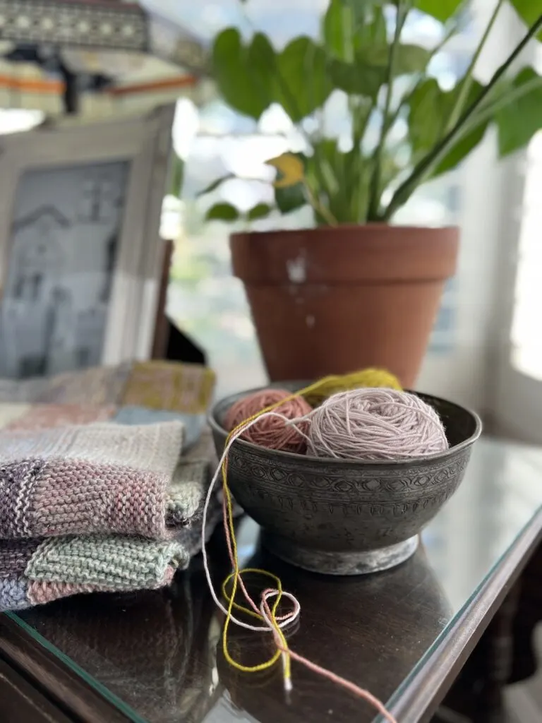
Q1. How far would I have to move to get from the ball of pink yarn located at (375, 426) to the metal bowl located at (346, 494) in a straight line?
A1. ~4.3 centimeters.

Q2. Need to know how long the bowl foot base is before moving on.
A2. ~8.9 centimeters.

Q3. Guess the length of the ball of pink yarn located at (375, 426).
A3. ~7.3 centimeters.

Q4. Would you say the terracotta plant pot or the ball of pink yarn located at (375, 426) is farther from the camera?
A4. The terracotta plant pot.

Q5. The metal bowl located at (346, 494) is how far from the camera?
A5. ~42.6 centimeters.

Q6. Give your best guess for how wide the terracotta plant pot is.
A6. ~15.4 centimeters.

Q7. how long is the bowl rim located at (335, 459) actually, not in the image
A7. ~14.0 centimeters.

